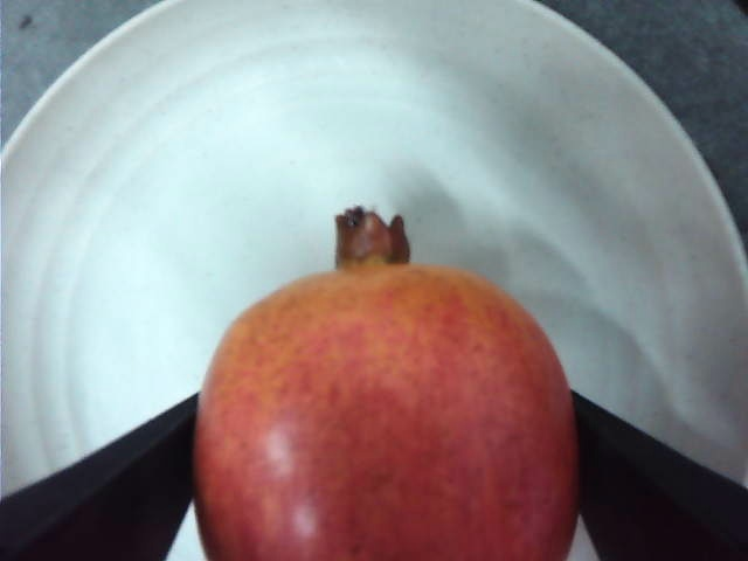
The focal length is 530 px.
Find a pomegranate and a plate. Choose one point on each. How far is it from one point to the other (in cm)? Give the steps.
Pomegranate: at (386, 409), depth: about 8.0 cm
Plate: at (177, 175), depth: about 15.8 cm
Difference in the image plane: about 8.0 cm
Depth difference = 15.8 - 8.0 = 7.8 cm
Straight-line distance = sqrt(difference in the image plane^2 + depth difference^2) = sqrt(8.0^2 + 7.8^2) = 11.2 cm
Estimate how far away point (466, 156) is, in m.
0.148
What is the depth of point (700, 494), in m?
0.079
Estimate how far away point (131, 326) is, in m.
0.159
